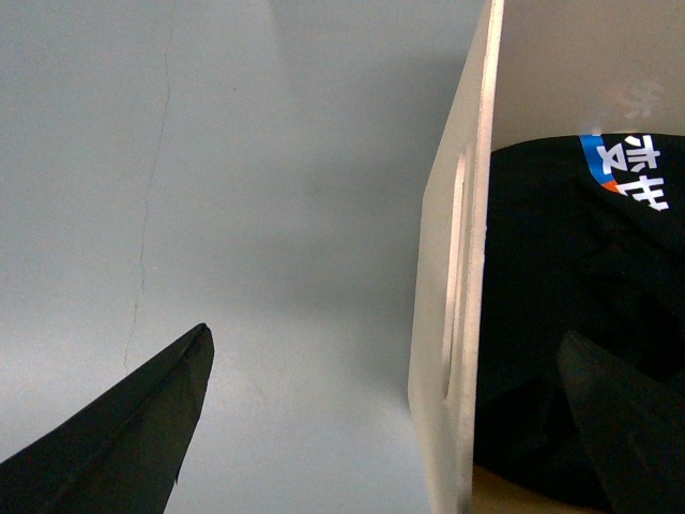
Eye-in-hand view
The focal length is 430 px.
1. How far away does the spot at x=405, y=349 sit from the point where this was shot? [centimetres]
31.9 cm
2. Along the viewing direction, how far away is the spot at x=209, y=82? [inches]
14.1 in
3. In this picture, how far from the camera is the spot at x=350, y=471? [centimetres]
31.0 cm
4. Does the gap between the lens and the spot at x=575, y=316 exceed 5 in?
yep
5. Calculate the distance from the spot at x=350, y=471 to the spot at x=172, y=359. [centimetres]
26.6 cm
